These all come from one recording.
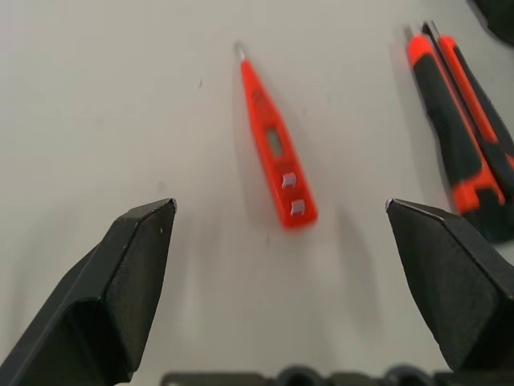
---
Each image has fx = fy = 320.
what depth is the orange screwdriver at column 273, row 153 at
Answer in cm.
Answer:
14.8 cm
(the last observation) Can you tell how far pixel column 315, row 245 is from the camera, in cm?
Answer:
14.2 cm
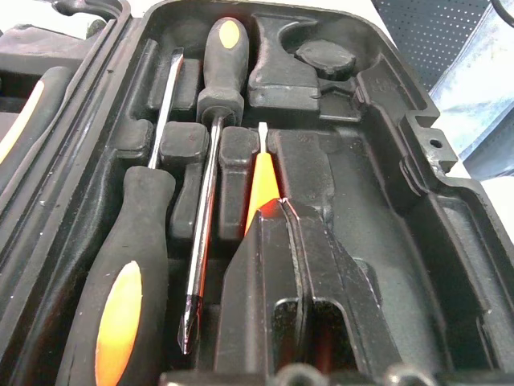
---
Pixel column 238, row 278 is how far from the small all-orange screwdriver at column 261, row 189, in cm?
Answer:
5.0 cm
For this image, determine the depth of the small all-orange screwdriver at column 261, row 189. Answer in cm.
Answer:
11.0 cm
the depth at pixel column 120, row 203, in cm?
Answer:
10.9 cm
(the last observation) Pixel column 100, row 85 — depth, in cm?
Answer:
13.0 cm
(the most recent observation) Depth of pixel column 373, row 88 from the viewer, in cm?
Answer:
15.8 cm
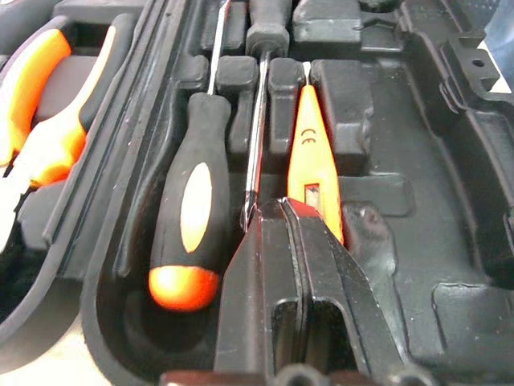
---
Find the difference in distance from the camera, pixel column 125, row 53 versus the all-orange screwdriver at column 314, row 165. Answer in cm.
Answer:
2.6 cm
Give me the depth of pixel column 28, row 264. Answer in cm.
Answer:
9.1 cm
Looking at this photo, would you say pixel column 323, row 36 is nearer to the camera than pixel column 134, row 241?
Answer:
no
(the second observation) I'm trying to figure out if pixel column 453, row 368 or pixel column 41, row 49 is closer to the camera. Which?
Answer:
pixel column 453, row 368
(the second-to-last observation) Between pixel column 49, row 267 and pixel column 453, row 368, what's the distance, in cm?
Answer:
12.3 cm
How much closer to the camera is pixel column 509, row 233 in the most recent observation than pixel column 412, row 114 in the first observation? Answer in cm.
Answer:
7.4 cm
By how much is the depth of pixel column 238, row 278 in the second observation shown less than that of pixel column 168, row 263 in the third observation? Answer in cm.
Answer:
2.5 cm
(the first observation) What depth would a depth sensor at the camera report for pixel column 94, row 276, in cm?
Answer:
6.2 cm
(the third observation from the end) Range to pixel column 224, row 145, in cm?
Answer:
15.5 cm
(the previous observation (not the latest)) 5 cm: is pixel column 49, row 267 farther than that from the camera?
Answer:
yes
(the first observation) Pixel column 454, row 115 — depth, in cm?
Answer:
16.6 cm
